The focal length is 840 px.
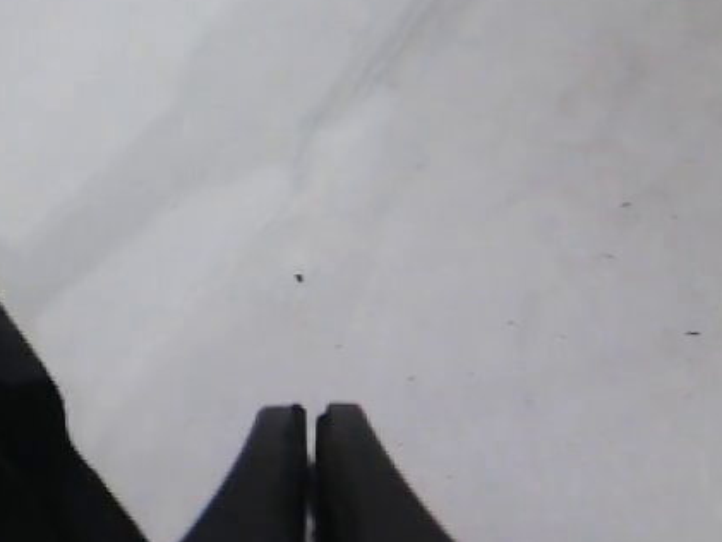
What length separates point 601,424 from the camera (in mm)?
263

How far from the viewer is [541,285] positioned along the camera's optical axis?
0.283 meters

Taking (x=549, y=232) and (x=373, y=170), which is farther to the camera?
(x=373, y=170)

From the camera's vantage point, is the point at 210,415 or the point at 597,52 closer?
the point at 597,52

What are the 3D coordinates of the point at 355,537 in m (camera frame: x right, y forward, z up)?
(-0.001, 0.085, -0.026)

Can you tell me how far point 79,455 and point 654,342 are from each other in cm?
24.5

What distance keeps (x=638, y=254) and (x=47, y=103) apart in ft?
1.113

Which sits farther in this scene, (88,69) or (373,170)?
(88,69)

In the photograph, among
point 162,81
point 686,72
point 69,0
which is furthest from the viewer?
point 69,0

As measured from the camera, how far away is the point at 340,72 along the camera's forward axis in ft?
1.162

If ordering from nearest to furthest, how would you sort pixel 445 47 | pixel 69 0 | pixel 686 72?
pixel 686 72
pixel 445 47
pixel 69 0

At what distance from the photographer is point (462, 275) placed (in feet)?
0.982

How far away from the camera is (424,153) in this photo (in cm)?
32.1

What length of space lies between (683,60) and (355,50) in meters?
0.132

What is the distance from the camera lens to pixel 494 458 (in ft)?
0.909

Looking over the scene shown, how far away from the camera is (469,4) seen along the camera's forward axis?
1.079 feet

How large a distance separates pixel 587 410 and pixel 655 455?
0.074 feet

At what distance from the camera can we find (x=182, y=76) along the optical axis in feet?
1.340

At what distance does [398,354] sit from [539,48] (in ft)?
0.398

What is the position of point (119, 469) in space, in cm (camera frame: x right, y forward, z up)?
(-10.2, 35.9, -8.3)

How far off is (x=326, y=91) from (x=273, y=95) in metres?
0.029

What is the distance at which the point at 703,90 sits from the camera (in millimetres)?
273

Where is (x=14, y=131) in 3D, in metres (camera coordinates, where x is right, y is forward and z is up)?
(-0.200, 0.475, 0.081)
